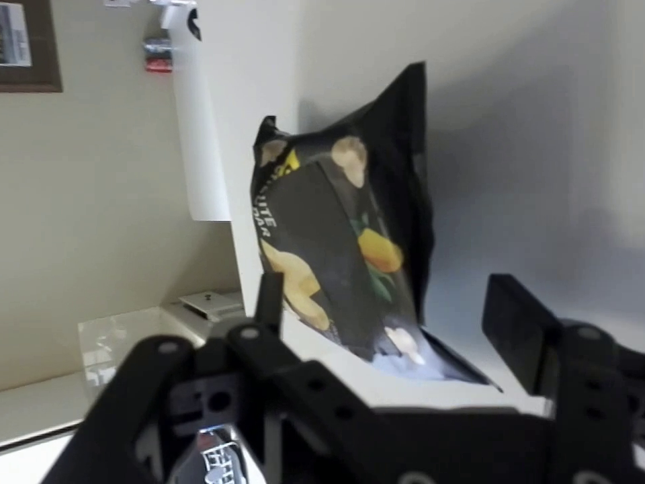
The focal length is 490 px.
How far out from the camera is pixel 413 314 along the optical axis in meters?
0.18

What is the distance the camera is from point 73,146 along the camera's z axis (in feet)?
6.80

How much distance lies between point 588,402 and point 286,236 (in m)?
0.17

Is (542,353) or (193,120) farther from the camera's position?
(193,120)

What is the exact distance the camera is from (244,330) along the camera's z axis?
12.0 cm

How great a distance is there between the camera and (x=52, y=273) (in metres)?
2.04

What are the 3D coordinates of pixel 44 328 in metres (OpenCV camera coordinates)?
(-1.183, 0.368, 2.028)

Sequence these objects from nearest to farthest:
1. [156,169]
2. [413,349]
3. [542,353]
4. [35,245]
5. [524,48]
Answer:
[542,353] → [524,48] → [413,349] → [35,245] → [156,169]

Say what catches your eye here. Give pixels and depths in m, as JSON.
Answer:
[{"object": "black packet", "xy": [322, 221], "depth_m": 0.216}]

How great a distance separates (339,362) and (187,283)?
85.20 inches

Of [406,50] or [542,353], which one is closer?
[542,353]

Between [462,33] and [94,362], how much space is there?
2289mm

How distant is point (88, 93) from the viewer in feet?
6.88

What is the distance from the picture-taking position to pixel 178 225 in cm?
233.3

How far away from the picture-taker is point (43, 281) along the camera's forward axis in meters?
2.02

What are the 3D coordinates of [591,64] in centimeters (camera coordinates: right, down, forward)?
(8.0, -5.3, 15.2)

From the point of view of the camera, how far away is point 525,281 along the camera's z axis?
0.18 meters

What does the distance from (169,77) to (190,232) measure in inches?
29.01
